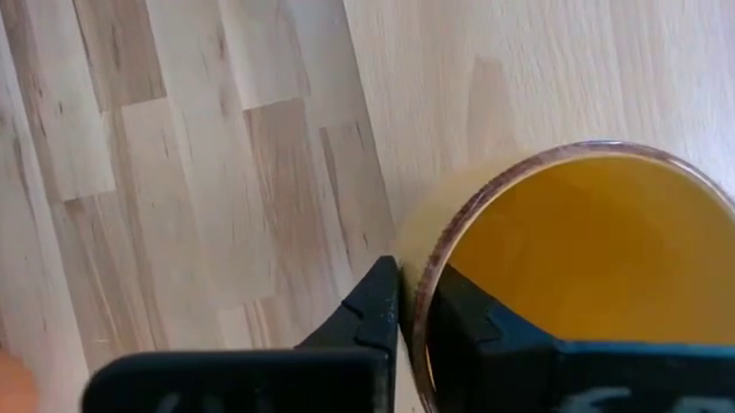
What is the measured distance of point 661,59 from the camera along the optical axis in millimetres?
188

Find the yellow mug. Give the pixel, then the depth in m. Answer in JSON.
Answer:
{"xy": [577, 265], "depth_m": 0.140}

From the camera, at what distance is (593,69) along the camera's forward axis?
189 millimetres

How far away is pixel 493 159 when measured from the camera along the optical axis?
0.190 meters

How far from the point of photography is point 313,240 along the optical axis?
0.778ft

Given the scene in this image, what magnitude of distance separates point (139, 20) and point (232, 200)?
0.126 metres

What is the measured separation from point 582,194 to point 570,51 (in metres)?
0.097

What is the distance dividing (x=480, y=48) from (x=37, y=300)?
0.303 meters

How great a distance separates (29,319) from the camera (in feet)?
0.786

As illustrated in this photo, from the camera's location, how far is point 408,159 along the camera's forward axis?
19.1cm

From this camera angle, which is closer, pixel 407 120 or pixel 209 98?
pixel 407 120

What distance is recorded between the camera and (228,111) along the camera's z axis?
0.236 meters

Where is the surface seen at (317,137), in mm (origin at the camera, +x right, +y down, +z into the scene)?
(-31, -43, 236)

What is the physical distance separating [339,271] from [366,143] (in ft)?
0.268

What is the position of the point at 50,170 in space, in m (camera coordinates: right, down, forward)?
(-0.198, -0.023, 0.238)

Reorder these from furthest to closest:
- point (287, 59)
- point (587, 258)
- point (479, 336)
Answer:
1. point (287, 59)
2. point (587, 258)
3. point (479, 336)

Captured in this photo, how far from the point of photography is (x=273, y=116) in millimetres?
236

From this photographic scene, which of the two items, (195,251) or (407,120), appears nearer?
(407,120)
